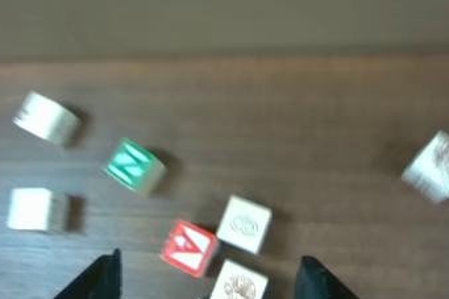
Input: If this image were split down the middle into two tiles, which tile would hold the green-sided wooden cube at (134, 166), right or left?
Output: Left.
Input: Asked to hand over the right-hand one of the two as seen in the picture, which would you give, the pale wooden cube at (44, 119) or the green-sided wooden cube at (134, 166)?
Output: The green-sided wooden cube.
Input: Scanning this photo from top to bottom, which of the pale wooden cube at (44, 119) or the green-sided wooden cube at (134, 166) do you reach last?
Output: The green-sided wooden cube.
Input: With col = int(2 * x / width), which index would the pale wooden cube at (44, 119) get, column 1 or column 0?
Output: Column 0.
